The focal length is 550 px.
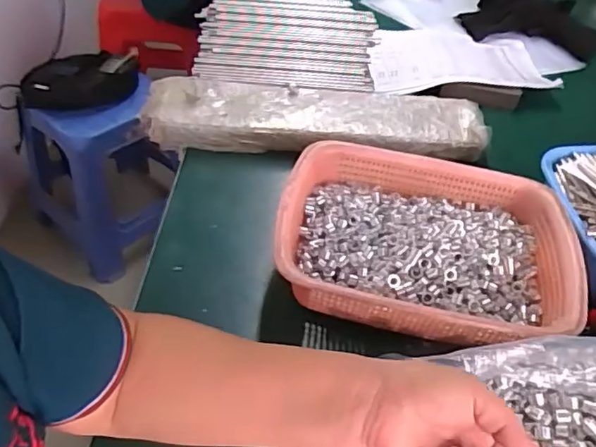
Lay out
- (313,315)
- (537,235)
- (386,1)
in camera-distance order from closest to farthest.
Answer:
(313,315) < (537,235) < (386,1)

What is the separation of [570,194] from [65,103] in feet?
3.348

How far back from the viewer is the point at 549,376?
43.8 centimetres

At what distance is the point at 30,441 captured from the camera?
1.017 ft

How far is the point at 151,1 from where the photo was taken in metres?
1.372

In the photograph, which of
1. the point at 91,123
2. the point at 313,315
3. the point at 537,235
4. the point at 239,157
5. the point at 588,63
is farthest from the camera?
the point at 91,123

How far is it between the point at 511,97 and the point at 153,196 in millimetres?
1141

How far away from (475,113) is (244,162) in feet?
1.050

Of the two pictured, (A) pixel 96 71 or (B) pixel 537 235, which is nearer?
(B) pixel 537 235

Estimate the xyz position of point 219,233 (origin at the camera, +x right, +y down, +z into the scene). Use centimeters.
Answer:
(-8.8, 1.1, 61.8)

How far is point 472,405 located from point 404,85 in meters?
0.573

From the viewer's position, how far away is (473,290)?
0.544 m

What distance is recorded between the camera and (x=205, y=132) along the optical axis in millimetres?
692

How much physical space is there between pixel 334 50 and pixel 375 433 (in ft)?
1.952

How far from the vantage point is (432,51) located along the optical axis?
90.5 centimetres

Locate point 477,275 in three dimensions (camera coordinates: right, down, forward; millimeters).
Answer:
(179, 52, 551)

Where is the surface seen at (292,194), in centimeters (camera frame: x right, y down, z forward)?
(-0.5, -2.9, 56.4)

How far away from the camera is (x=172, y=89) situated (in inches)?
28.40

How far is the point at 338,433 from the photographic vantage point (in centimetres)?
36.3

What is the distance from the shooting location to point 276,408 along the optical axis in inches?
14.39

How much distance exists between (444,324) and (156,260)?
300 millimetres

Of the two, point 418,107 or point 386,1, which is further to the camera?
point 386,1

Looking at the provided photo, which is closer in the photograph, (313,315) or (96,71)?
(313,315)
